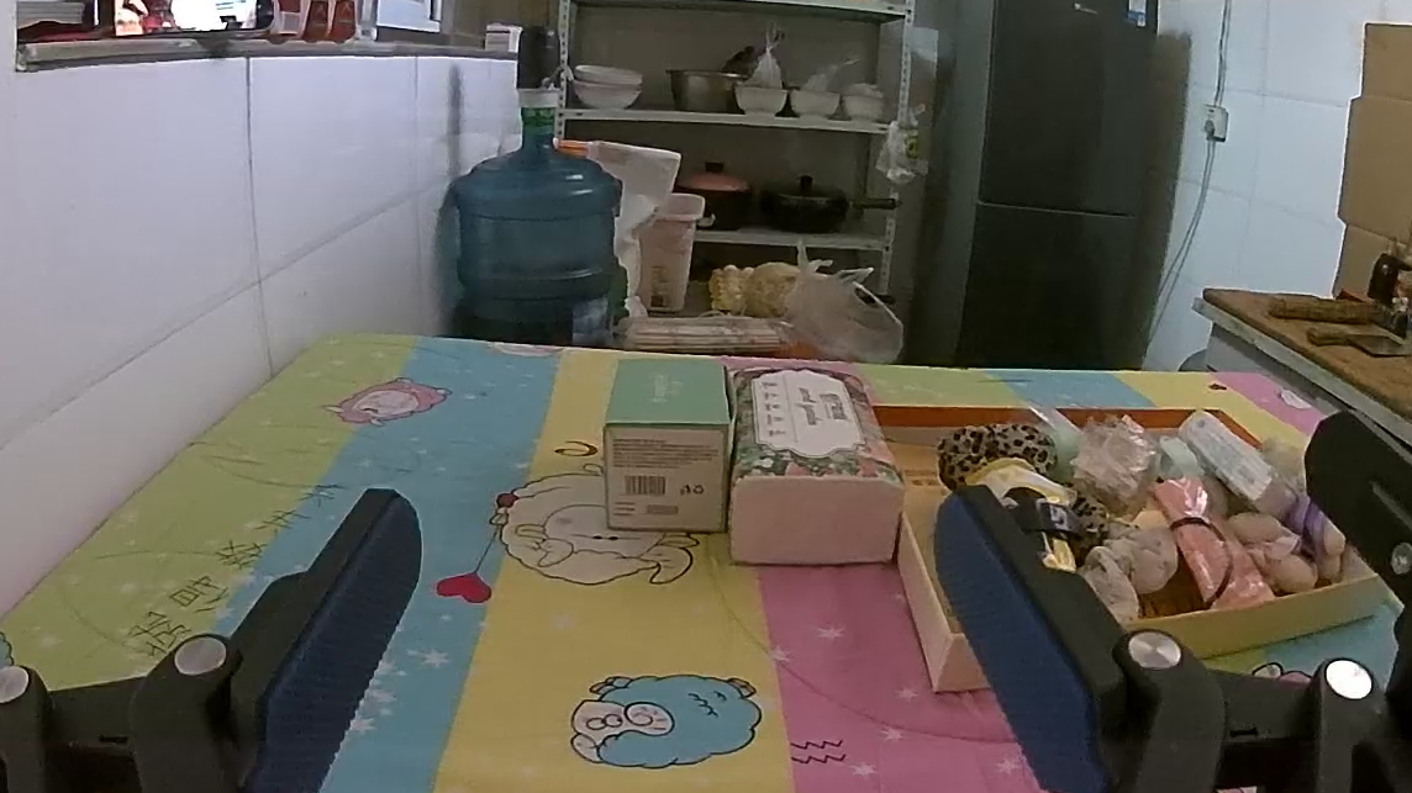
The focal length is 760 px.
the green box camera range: 380 millimeters.
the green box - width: 64 millimeters.
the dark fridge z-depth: 1974 millimeters.
